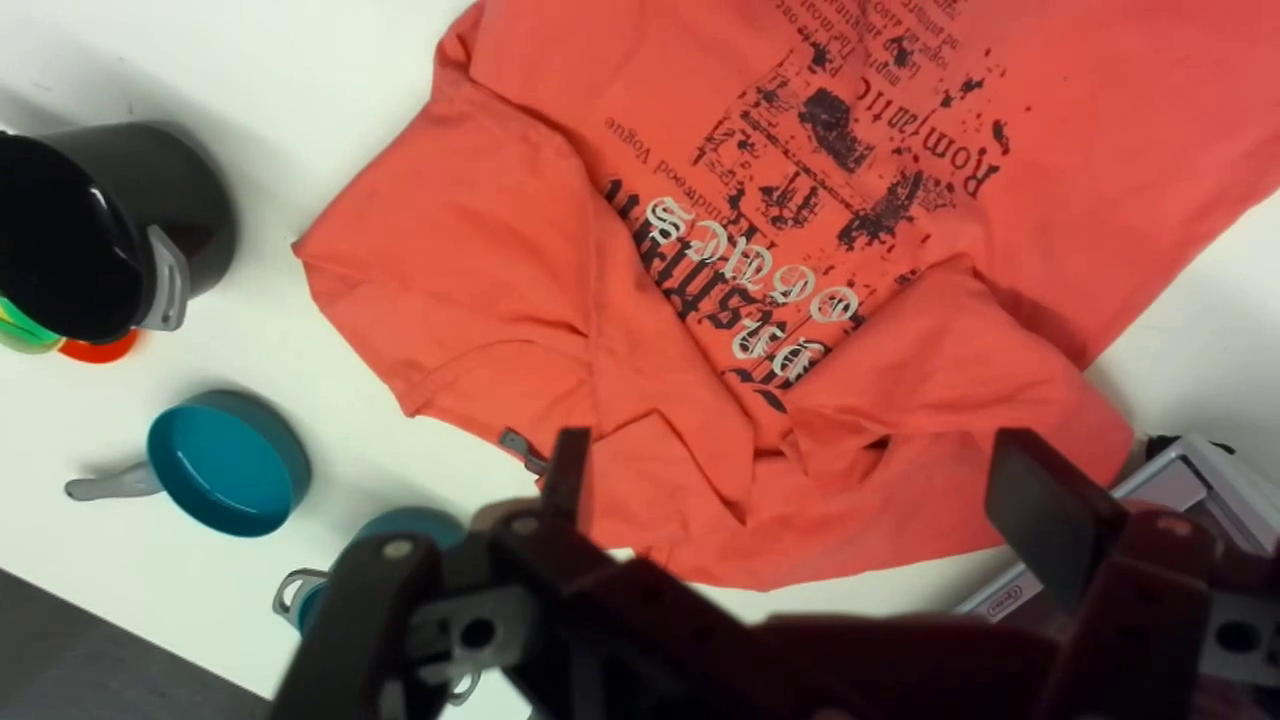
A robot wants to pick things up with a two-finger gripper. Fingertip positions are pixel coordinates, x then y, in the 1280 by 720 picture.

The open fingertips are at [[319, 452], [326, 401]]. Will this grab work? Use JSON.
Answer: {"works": false, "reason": "misses"}

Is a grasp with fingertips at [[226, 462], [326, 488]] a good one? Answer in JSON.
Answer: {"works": true}

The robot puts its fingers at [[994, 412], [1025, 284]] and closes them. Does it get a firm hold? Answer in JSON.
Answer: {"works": true}

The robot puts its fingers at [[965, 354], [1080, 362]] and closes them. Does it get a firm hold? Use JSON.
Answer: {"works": false, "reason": "too_narrow"}

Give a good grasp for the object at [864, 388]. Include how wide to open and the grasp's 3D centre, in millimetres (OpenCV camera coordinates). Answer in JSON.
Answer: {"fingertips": [[959, 433], [1046, 299]], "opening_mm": 89, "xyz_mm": [197, 4, 405]}

